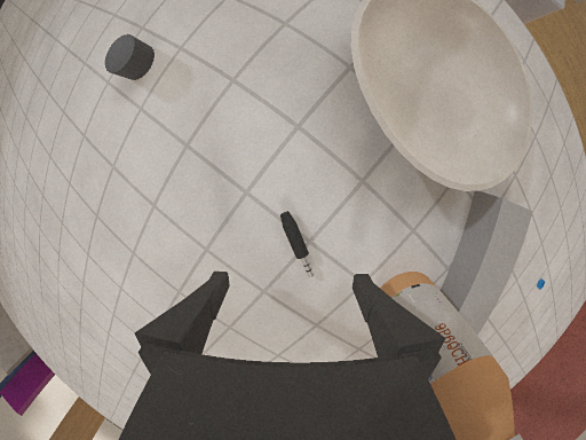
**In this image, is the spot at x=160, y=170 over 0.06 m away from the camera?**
Yes.

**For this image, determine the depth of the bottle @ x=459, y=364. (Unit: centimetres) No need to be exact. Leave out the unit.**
6

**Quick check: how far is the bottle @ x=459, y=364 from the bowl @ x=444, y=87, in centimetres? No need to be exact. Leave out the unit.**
13

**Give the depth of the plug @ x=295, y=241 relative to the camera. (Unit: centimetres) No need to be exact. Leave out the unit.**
12

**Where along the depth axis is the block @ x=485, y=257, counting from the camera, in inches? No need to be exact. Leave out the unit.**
4

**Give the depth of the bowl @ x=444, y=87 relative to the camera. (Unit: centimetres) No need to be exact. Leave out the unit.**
9

